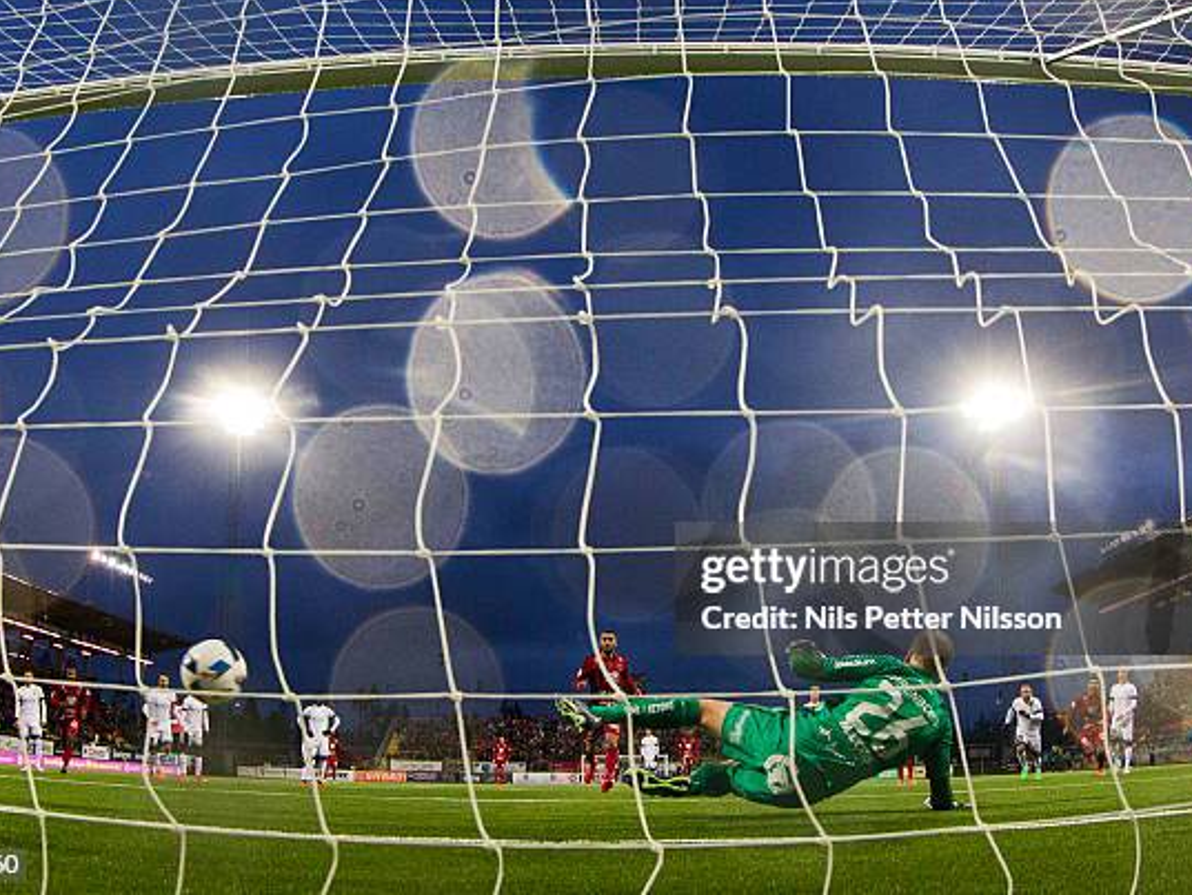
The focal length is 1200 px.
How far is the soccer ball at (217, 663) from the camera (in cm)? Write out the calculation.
Edge pixels: (179, 666), (247, 666)
Physical size ≈ 29.0 cm
Size in the image = 247 - 179 = 68 px
Distance = focal length × physical size / size in the image = 1200 × 29.0 / 68 = 511.8 cm
